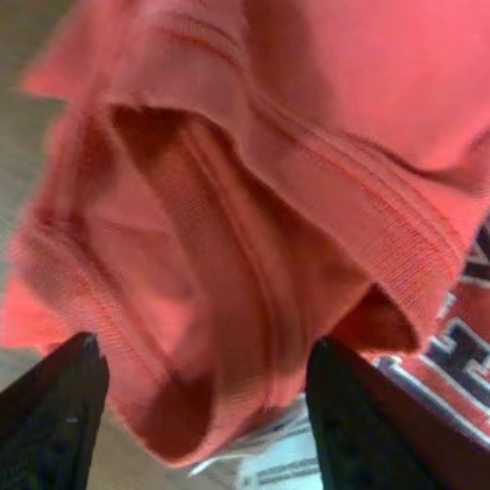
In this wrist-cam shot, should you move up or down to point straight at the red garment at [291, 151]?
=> Up
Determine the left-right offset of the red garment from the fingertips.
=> 1.9 cm right
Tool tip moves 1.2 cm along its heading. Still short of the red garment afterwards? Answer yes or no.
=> Yes
